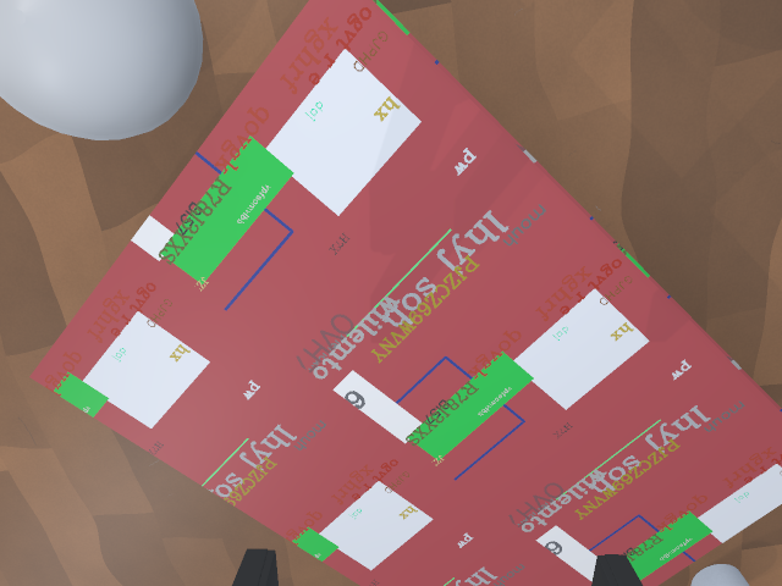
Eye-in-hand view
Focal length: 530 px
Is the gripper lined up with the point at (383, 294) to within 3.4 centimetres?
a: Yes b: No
b: No

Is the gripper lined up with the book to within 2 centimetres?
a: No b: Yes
a: No

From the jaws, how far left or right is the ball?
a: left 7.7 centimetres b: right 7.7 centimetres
a: left 7.7 centimetres

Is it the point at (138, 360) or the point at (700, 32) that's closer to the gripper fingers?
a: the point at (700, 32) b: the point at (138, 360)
b: the point at (138, 360)

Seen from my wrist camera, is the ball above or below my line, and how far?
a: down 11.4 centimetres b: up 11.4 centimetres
b: up 11.4 centimetres

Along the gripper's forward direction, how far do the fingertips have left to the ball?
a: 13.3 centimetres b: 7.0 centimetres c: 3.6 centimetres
c: 3.6 centimetres

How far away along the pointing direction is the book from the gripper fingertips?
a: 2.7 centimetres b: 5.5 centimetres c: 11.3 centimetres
b: 5.5 centimetres

